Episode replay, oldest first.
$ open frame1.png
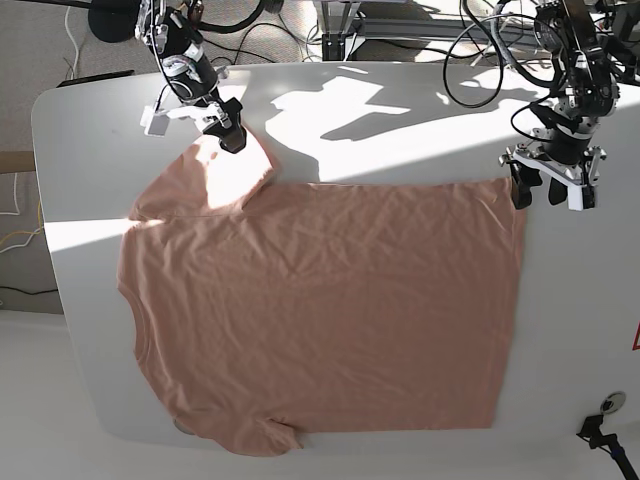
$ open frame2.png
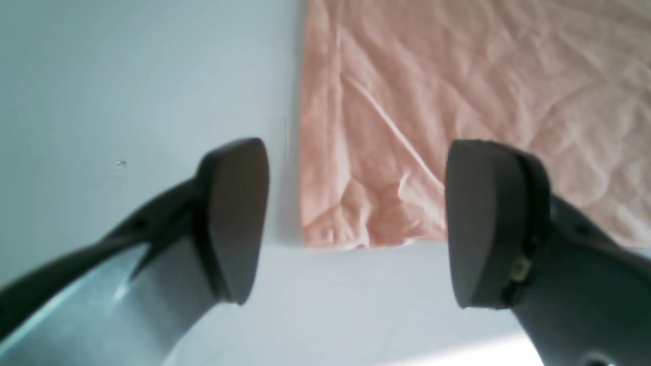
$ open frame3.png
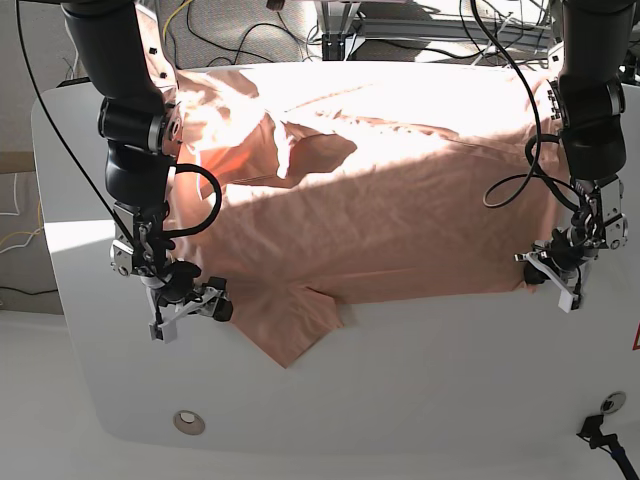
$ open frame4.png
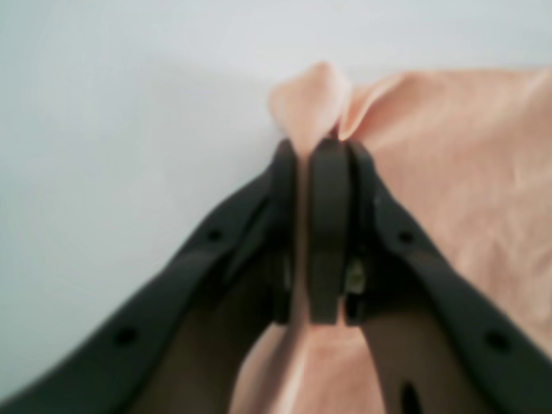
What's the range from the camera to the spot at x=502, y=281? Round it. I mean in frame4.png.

16 centimetres.

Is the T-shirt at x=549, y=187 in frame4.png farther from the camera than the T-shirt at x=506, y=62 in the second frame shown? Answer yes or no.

No.

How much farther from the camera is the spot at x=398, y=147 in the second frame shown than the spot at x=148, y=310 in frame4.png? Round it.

16 centimetres.

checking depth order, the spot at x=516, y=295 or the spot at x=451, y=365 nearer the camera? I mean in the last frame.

The spot at x=451, y=365.

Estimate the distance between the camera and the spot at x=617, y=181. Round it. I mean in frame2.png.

23 centimetres.

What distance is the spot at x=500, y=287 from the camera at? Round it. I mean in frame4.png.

16 centimetres.

